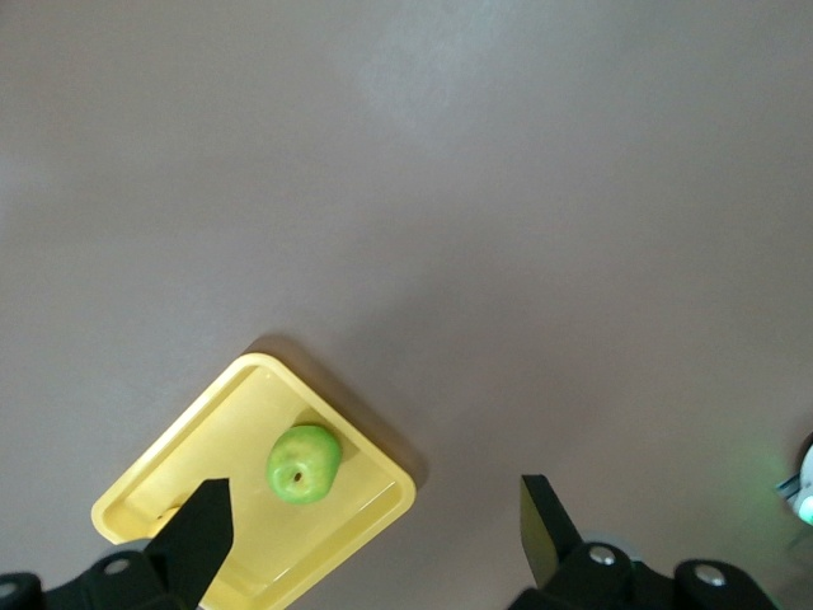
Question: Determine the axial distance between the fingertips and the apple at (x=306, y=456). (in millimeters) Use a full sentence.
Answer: Along the tool axis, the apple at (x=306, y=456) sits beyond the tool tip by 336 millimeters.

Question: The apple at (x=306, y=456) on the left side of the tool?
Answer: yes

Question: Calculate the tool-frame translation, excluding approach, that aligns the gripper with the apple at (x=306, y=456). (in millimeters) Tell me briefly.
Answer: Go 93 millimeters left and 136 millimeters down.

